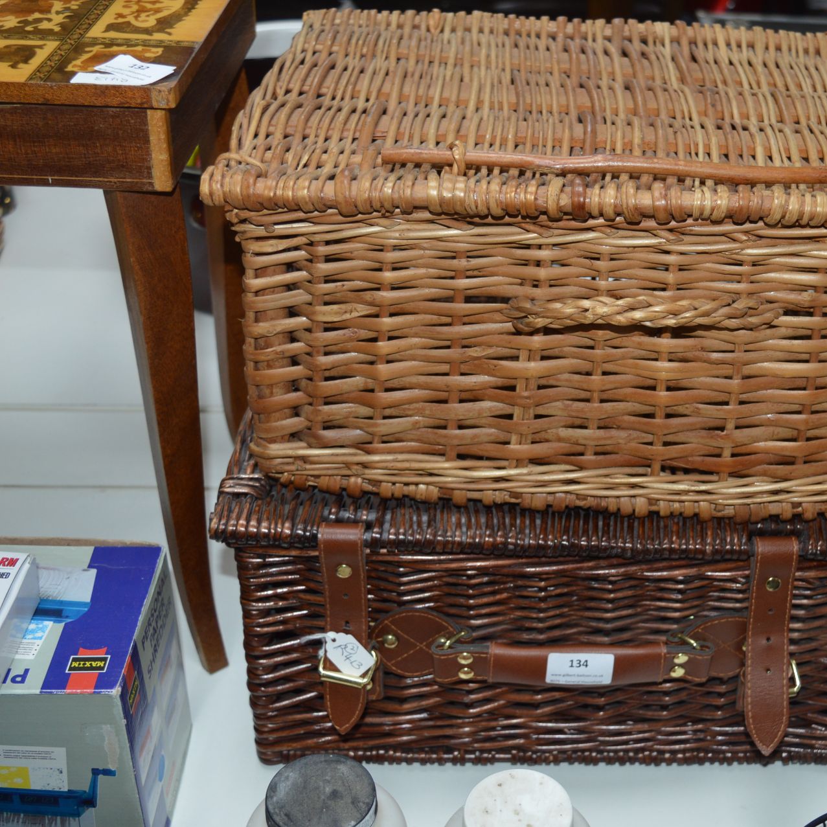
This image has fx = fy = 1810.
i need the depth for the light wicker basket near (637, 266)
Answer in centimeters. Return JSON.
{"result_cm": 100.6}
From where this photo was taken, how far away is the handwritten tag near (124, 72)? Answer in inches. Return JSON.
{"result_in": 40.5}
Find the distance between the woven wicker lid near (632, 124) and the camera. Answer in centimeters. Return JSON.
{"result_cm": 105.6}
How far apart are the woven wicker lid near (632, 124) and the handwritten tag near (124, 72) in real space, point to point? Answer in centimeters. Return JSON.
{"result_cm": 29.0}
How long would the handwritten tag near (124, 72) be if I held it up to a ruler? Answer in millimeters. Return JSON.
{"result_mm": 60}
